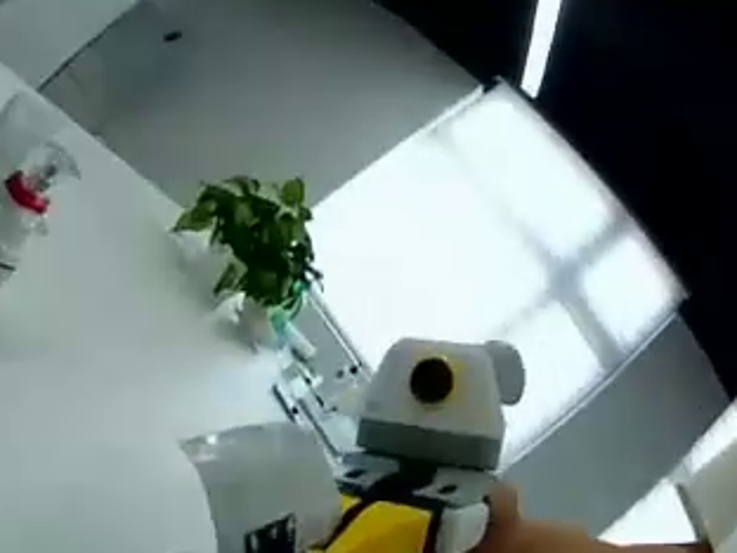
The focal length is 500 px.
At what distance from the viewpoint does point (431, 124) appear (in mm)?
2862

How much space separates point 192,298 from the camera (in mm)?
1079

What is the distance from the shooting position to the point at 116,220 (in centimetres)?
94.5

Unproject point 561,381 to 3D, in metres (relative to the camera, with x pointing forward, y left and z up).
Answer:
(2.501, -1.054, -0.524)

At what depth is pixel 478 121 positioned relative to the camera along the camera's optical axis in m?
2.888

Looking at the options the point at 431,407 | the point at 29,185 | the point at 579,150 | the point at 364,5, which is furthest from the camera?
the point at 364,5

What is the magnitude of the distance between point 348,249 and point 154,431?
2264mm

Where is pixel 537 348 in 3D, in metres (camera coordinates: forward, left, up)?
(2.555, -0.918, -0.358)

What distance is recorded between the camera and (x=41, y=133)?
11.69 inches

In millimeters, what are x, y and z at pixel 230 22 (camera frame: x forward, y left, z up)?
(3085, 865, 1807)

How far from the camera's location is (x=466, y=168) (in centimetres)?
282.0

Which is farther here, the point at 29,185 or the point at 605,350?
the point at 605,350

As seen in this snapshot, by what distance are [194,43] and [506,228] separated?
7.756 ft

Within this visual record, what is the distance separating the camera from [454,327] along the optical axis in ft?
8.594

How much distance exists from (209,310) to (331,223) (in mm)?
1709

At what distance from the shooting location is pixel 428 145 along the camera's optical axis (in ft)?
9.414

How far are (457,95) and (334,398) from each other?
6.709ft

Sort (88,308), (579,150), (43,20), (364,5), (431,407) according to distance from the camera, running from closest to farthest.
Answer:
(431,407), (88,308), (43,20), (579,150), (364,5)

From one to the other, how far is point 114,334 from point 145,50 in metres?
3.244

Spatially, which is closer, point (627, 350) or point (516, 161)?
point (627, 350)

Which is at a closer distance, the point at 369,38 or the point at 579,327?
the point at 579,327

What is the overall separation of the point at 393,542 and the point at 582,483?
2.652 metres

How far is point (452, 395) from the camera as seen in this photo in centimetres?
24.4
